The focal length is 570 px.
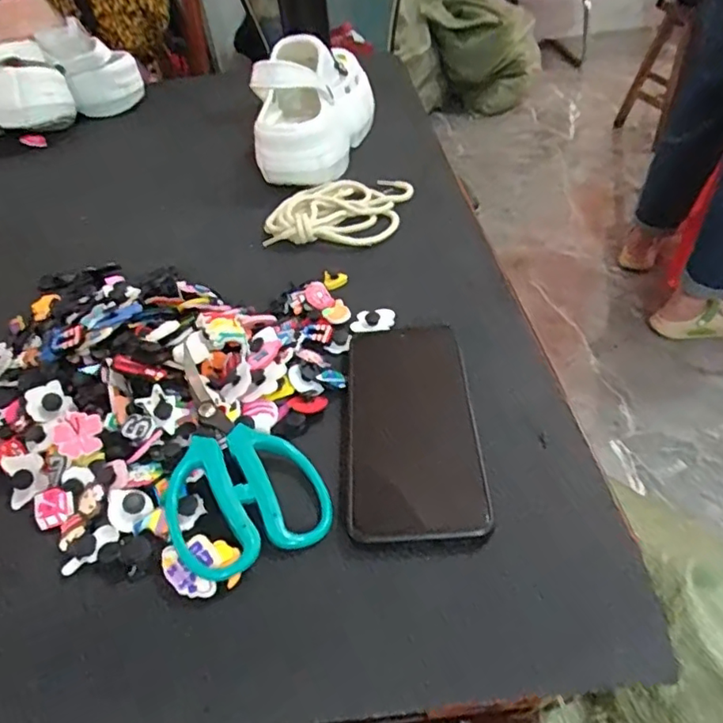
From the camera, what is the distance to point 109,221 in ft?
2.635

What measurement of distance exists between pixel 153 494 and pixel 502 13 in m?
2.623

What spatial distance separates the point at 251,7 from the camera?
141.4cm

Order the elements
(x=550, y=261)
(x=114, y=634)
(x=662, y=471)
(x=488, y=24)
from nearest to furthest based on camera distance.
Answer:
(x=114, y=634), (x=662, y=471), (x=550, y=261), (x=488, y=24)

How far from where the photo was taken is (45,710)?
26.2 centimetres

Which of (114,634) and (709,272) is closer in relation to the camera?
(114,634)

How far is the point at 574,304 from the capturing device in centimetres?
163.7

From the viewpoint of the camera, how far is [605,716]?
0.502 metres

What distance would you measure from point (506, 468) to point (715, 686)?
29.9 centimetres

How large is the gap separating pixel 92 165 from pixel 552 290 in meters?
1.268

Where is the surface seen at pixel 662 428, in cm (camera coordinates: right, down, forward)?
(67.9, 15.1, 128.2)

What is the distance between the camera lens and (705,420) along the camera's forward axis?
4.231ft

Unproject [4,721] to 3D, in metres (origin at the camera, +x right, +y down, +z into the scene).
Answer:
(-0.166, 0.167, 0.264)

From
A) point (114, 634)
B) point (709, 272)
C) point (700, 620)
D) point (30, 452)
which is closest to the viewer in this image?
point (114, 634)

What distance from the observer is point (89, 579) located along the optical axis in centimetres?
29.8

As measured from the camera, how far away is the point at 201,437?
33.6cm

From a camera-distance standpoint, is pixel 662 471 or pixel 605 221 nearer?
pixel 662 471

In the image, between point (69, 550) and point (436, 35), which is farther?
point (436, 35)

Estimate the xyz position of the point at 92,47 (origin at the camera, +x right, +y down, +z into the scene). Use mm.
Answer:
(-394, -462, 835)

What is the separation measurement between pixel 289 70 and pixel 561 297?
1276 millimetres

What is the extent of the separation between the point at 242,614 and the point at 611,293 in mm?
1646

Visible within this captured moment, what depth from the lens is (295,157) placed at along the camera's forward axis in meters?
0.580

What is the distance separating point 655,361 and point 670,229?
0.425 m
